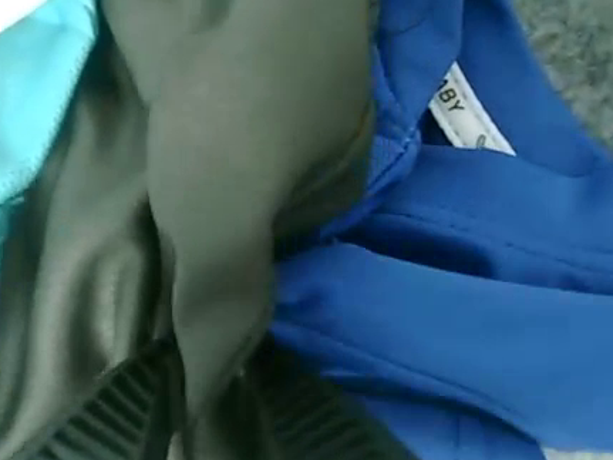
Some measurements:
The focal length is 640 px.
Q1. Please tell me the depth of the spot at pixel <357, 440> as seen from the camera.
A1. Estimated at 9.6 cm.

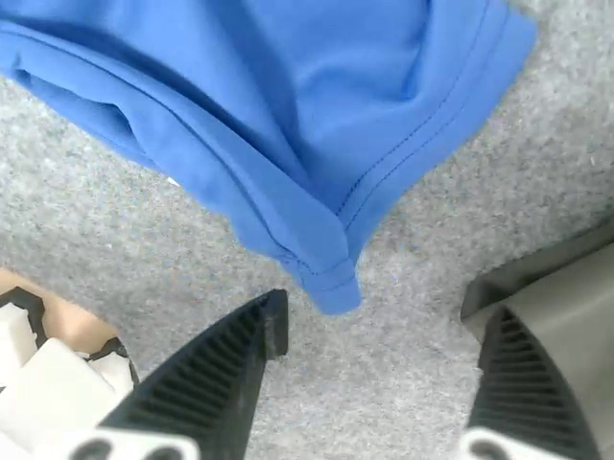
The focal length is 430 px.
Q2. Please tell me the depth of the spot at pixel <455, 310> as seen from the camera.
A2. Estimated at 20.5 cm.

